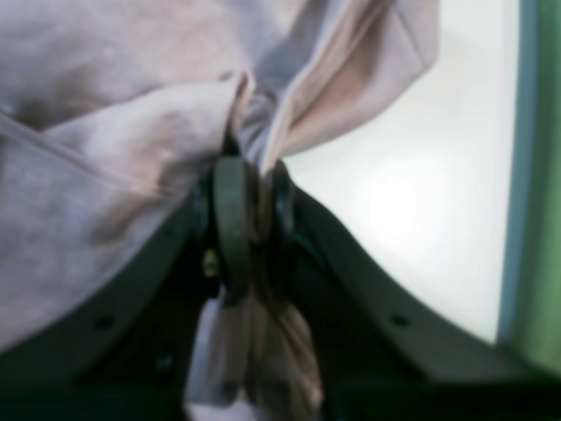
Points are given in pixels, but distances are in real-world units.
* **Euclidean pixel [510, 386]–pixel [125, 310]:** 5.9 centimeters
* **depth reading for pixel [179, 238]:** 8.2 centimeters
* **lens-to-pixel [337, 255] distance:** 7.6 centimeters
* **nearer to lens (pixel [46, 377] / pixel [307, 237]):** Pixel [46, 377]
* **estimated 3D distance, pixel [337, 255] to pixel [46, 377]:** 5.7 centimeters
